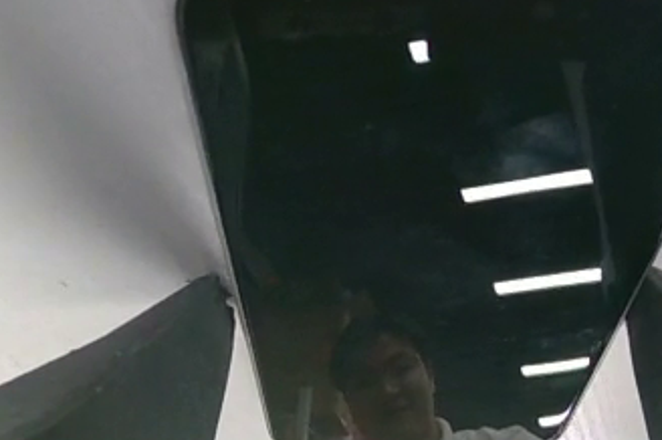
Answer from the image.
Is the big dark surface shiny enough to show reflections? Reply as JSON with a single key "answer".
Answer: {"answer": "yes"}
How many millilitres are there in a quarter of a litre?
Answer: 250 millilitres
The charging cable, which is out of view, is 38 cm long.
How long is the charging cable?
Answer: The charging cable is 38 cm long.
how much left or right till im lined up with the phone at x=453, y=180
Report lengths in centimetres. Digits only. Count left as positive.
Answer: -0.4
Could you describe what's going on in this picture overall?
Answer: A glossy black panel with a thin edge fills much of the view, set against a pale grey-white surface. Bright lights and a person's face are mirrored in it, and dark grey pieces that look like gripper fingers reach in from the lower left and right.
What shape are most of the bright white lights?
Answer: Long, thin bars
